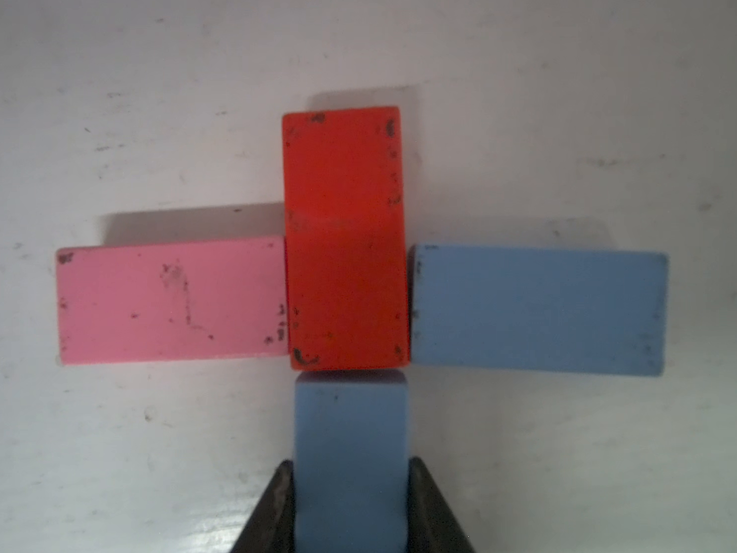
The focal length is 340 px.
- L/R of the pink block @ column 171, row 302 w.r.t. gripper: Left.
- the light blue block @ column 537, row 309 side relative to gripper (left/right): Right.
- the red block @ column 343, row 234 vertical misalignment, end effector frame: 6 centimetres up.
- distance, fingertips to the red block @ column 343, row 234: 6 centimetres.
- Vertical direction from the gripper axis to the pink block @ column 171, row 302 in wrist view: Up.
